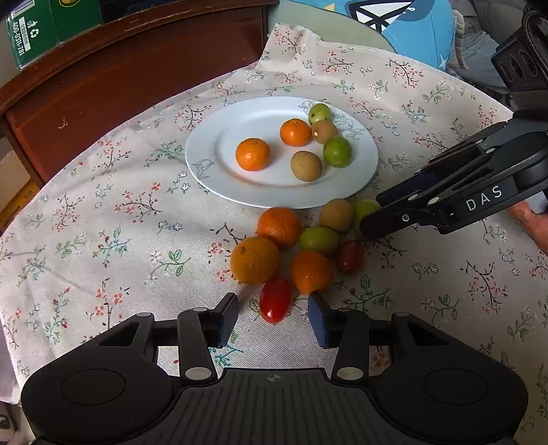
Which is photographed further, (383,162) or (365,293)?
(383,162)

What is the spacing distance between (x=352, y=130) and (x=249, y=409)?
0.295m

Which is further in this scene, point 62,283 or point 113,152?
point 113,152

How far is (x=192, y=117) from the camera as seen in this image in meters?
0.313

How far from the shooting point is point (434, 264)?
0.589 feet

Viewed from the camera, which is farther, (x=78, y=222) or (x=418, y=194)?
(x=78, y=222)

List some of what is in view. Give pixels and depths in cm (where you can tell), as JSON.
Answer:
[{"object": "brown fruit", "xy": [336, 214], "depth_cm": 18.8}, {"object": "white plate", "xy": [219, 142], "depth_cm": 27.2}, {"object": "blue cushion", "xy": [413, 27]}, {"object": "green box", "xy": [34, 27]}, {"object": "floral tablecloth", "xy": [100, 222], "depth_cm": 21.5}]

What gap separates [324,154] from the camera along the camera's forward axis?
0.239 meters

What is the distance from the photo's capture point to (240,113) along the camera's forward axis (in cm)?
30.6

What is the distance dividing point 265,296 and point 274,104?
258 mm

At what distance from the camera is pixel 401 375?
0.052 metres

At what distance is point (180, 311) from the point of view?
16.4 cm

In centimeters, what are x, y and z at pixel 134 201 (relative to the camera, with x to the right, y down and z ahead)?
(-13.9, -2.2, 23.1)

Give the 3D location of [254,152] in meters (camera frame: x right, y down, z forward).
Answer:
(-0.018, -0.063, 0.226)

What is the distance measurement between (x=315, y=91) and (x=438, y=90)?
0.626ft

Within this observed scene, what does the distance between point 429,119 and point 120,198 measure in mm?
431

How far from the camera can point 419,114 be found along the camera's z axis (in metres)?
0.329

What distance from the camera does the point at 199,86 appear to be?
14.34 inches
